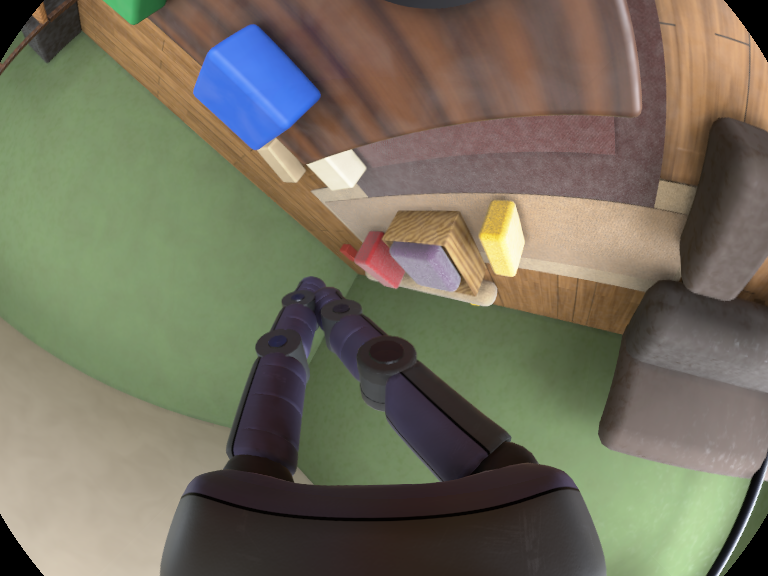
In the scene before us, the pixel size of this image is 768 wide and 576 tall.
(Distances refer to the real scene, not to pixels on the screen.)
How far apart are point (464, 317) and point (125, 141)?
3.827m

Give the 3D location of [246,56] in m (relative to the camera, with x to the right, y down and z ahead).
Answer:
(-0.114, -0.193, 0.143)

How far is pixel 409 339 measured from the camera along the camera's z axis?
2851 millimetres

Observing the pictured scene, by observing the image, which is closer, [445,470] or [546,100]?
[445,470]

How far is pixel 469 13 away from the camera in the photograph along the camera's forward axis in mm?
94

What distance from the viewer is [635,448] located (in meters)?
0.823

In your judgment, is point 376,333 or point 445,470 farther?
point 376,333

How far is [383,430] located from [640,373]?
2.294 metres

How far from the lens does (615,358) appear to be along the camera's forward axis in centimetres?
158.3

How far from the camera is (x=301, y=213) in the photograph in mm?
2718

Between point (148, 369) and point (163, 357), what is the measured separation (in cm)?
23.4

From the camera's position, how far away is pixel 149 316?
1929 millimetres

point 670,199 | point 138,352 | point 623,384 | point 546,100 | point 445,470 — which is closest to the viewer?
point 445,470

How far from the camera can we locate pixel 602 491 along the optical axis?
3.672 ft

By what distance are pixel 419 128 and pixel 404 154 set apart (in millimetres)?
1168

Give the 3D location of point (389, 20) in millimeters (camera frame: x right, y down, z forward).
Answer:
(4, -182, 118)

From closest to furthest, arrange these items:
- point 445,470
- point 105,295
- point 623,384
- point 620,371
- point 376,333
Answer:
point 445,470
point 376,333
point 623,384
point 620,371
point 105,295

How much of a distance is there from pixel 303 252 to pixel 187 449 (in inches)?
101.97

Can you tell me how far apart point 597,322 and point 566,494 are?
242.8 centimetres

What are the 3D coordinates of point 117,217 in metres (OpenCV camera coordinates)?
(-2.450, -0.648, 1.535)

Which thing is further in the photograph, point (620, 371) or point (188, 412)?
point (188, 412)

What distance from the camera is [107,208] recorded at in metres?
1.434

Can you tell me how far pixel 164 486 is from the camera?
1123 millimetres
